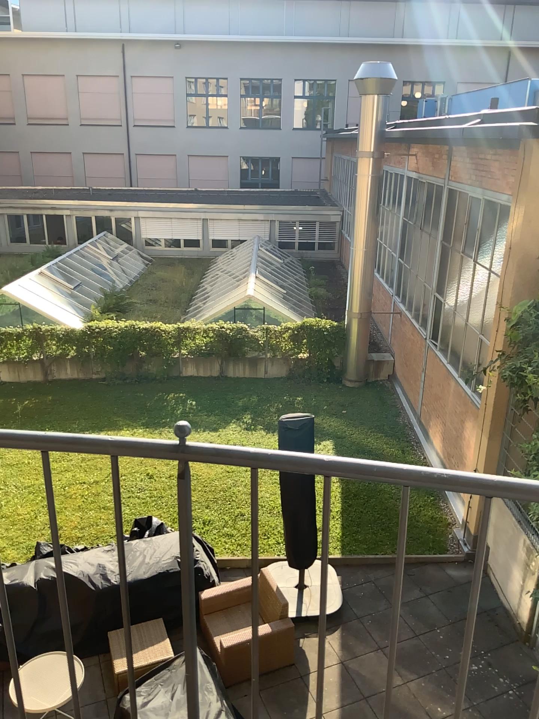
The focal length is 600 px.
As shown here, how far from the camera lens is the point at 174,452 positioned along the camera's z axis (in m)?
1.02

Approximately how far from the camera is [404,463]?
1.61 metres

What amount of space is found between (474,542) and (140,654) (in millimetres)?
682

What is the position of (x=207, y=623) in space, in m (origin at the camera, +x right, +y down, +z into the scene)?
(-0.12, 0.51, 1.15)

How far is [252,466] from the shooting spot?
1.04 meters

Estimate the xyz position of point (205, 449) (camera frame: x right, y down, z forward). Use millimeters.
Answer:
(-112, 157, 1022)

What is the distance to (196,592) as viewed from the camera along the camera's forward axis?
3.73 ft

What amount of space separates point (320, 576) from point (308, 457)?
233 mm

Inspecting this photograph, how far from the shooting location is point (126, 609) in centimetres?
115

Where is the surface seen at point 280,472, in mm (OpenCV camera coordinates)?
(17, 194, 1013)

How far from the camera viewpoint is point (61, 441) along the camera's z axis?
1045mm

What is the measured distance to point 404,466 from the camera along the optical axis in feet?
3.13

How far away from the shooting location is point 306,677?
113 cm

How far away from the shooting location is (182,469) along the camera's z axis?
1.04 meters
